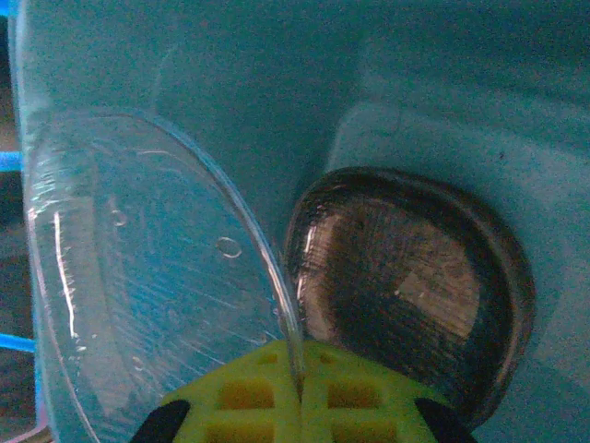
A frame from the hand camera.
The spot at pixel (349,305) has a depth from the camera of 23.4 cm.
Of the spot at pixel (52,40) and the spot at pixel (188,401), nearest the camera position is the spot at pixel (188,401).
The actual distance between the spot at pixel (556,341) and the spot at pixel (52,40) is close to 25.4 cm.
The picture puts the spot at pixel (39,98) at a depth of 14.0 cm.
